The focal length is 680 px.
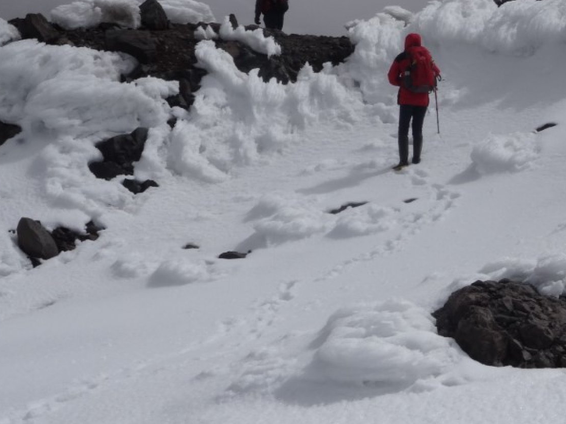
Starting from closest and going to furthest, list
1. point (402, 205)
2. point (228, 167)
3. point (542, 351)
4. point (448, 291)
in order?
1. point (542, 351)
2. point (448, 291)
3. point (402, 205)
4. point (228, 167)

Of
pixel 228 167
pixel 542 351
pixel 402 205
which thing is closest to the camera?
pixel 542 351

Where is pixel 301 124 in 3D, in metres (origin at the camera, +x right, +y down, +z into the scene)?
(0.33, -1.58, 12.20)

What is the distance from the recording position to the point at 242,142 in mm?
11692

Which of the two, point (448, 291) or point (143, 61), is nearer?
point (448, 291)

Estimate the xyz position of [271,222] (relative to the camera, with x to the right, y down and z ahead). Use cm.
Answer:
(-15, 14, 920)

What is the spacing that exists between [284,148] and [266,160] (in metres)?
0.43

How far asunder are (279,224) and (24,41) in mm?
6374

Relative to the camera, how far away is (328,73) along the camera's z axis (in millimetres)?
13006

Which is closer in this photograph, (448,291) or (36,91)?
(448,291)

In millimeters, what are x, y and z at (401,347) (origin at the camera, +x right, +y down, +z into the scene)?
(791, 901, 4558)

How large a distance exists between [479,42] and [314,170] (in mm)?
4317

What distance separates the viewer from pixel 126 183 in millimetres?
10931

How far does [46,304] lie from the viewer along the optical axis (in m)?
8.50

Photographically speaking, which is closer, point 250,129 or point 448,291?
point 448,291

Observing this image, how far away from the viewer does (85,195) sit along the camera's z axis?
10468mm

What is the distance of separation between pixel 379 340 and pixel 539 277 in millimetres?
1591

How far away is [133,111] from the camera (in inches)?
462

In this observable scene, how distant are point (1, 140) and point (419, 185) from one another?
687 centimetres

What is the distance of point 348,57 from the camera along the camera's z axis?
1331 centimetres

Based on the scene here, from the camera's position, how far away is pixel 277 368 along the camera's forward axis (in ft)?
16.5

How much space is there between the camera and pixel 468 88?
12.1 m

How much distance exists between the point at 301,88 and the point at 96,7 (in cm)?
422
